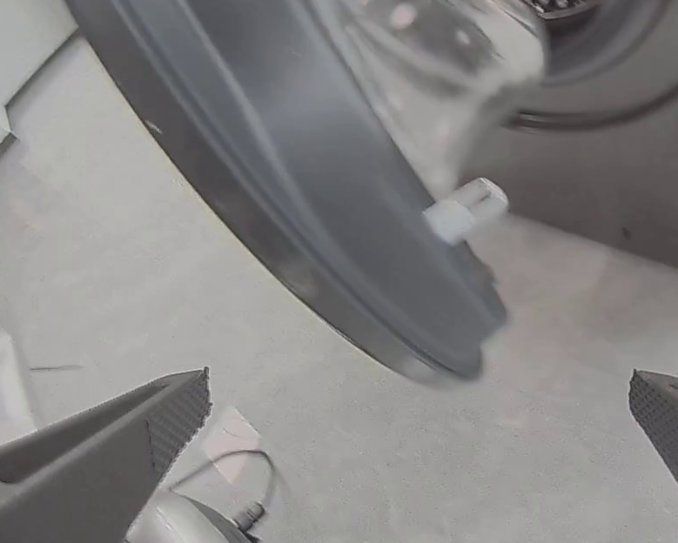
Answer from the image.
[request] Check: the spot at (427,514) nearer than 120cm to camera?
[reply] Yes.
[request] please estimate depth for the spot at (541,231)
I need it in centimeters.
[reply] About 61.2cm.
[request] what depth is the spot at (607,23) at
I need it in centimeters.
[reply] About 23.3cm.
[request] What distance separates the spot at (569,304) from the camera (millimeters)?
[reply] About 553mm.
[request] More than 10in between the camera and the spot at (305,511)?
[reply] Yes.
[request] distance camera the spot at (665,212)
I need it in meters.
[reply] About 0.380m.
